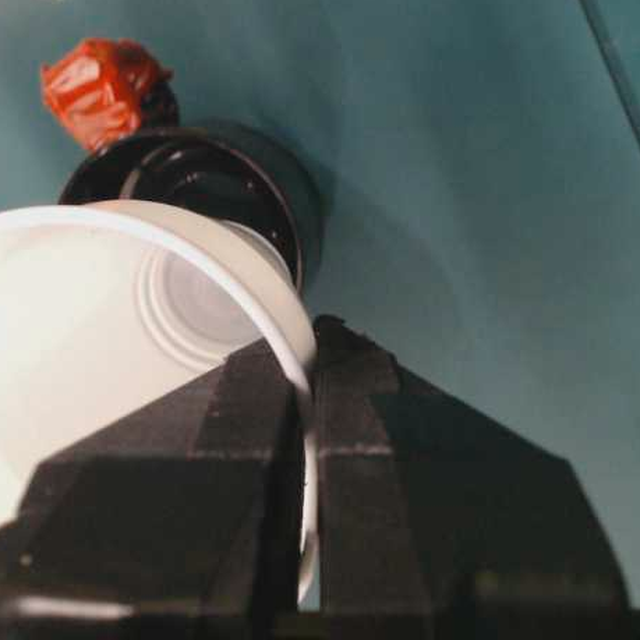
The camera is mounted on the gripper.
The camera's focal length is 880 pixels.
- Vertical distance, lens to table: 28.9 cm
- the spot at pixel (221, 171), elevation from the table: 3.1 cm
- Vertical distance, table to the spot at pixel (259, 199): 2.5 cm
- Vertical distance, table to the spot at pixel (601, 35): 0.0 cm
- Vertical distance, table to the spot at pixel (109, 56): 6.1 cm
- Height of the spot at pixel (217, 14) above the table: 0.0 cm
